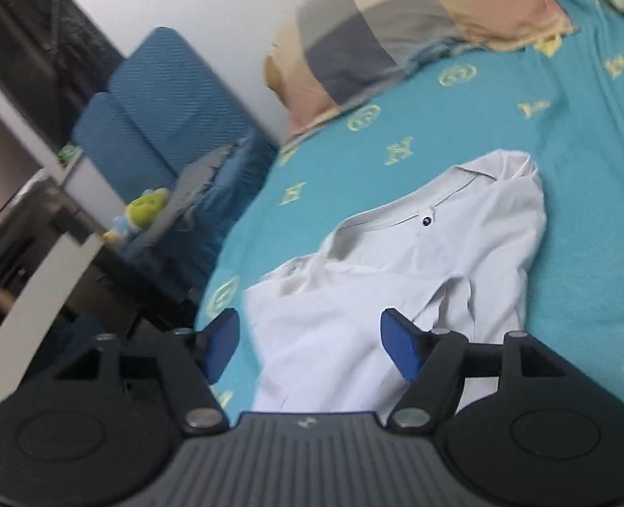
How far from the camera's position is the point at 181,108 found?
1112mm

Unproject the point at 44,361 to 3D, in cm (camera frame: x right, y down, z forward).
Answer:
(-84.9, 36.1, 85.4)

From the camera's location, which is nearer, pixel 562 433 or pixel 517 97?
pixel 562 433

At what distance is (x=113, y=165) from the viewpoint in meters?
1.247

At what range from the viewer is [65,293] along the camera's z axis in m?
0.593

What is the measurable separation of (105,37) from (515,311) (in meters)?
1.488

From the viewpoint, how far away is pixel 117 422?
5.2 cm

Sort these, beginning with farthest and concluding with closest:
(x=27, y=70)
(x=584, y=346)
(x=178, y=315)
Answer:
(x=27, y=70) > (x=178, y=315) > (x=584, y=346)

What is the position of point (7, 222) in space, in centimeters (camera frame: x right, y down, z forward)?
(-60.8, -5.2, 51.0)

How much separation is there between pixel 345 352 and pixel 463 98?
42.6 cm

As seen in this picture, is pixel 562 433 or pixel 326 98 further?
pixel 326 98

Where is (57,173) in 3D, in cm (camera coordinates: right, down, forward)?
(-140.8, -42.4, 155.5)

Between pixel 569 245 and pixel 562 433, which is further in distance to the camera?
pixel 569 245

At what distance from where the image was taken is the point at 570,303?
0.203 meters

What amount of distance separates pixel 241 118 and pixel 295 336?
39.43 inches

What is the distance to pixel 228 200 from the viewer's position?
91.9 cm

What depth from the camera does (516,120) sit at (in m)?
0.364

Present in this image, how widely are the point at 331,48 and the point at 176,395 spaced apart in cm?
80.9

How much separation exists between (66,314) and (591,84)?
1690 millimetres

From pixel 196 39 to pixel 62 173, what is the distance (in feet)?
3.636

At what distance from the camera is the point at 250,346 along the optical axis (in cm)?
40.7

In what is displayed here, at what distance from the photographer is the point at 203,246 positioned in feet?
3.317

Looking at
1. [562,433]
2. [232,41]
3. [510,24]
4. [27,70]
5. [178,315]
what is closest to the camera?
[562,433]
